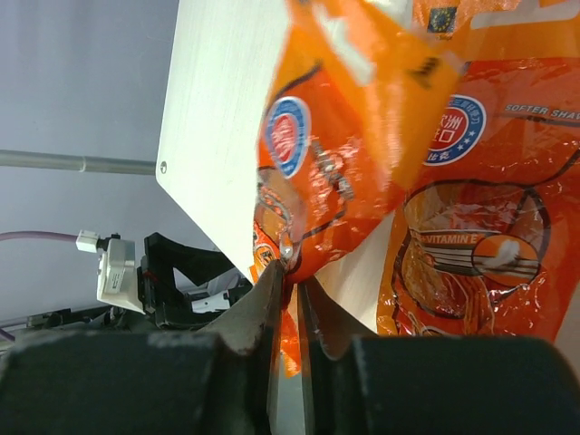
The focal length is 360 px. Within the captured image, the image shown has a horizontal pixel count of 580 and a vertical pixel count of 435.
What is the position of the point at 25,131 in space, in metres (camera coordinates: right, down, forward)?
(-0.447, -0.149, 0.586)

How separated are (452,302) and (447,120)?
0.059m

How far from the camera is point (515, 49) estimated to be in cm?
10.2

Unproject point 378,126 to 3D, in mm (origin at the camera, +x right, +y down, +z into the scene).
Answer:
(23, -26, 97)

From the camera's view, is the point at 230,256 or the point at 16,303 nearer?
the point at 230,256

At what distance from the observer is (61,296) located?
81.1cm

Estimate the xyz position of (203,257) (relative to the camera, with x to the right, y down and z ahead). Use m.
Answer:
(-0.115, 0.046, 0.453)

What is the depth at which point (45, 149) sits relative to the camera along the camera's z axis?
0.614 metres

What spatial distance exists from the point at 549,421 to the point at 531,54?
0.347 ft

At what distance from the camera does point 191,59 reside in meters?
0.289

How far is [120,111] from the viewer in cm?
64.8

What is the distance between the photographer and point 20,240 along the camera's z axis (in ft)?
2.263

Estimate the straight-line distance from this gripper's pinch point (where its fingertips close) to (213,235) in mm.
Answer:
142

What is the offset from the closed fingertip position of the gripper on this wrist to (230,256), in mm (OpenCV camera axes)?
(-44, 6, 110)

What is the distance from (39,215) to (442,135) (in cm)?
77.4

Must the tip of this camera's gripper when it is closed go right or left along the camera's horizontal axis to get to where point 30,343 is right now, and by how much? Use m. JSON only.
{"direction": "left", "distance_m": 0.023}

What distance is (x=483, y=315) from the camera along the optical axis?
4.24 inches

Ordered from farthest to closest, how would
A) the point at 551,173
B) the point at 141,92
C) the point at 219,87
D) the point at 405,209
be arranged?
the point at 141,92 > the point at 219,87 > the point at 405,209 > the point at 551,173

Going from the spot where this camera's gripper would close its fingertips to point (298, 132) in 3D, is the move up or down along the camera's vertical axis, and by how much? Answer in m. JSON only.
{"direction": "up", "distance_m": 0.047}

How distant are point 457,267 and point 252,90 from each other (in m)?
0.170

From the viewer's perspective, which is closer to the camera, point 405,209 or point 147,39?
point 405,209

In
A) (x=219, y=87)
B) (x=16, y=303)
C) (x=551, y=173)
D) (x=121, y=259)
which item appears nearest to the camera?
(x=551, y=173)

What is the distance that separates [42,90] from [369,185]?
662 mm

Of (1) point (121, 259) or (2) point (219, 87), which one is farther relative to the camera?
(1) point (121, 259)

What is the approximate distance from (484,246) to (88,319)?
1.424ft

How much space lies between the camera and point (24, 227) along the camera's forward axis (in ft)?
2.201

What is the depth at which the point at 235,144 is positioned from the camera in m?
0.246
